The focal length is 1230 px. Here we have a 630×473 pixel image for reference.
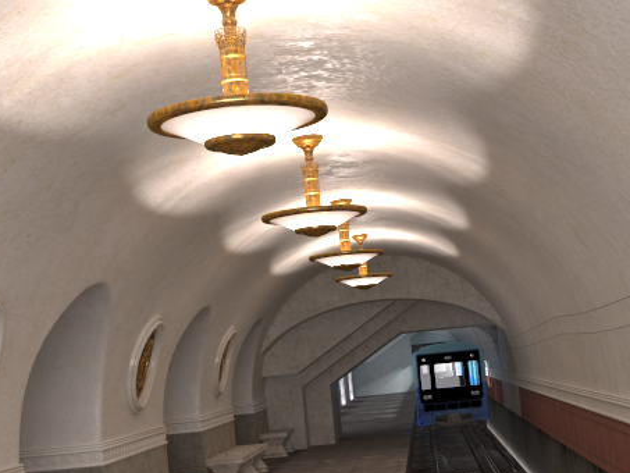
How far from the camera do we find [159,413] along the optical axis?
16544 mm

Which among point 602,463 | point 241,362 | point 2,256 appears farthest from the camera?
point 241,362

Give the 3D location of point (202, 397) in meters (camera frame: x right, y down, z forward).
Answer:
(-1.80, 2.58, 19.77)

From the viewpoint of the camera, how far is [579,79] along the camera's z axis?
6.94 meters

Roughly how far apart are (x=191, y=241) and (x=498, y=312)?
12.0m

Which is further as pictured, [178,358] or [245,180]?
[178,358]

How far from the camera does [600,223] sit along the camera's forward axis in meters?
9.75

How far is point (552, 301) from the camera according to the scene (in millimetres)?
15646

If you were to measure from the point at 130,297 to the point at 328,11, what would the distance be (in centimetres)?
670

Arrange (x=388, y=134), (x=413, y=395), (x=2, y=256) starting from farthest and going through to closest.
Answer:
(x=413, y=395), (x=388, y=134), (x=2, y=256)

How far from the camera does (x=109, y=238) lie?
11.5 metres

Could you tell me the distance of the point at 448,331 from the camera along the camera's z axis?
203ft

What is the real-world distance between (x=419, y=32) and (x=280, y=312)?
18740 millimetres

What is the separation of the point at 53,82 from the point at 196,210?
5.70 meters

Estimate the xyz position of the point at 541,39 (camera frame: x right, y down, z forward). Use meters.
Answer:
(1.23, -1.06, 6.68)

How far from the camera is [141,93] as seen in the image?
8713 millimetres

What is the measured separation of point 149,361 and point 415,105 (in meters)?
6.95

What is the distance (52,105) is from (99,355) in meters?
5.93

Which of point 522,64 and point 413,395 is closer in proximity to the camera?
point 522,64

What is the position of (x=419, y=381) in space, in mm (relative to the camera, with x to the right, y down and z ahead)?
(3160, 4399, 37076)

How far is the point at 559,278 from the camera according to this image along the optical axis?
13873 mm

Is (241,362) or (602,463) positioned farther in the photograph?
(241,362)

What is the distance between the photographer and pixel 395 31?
25.5 feet
